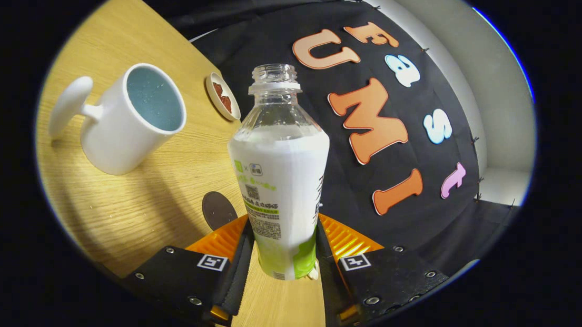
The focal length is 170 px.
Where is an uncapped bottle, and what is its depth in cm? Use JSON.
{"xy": [279, 174], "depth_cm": 8.1}
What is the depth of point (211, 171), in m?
0.270
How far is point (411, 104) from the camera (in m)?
0.660
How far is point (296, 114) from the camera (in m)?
0.092
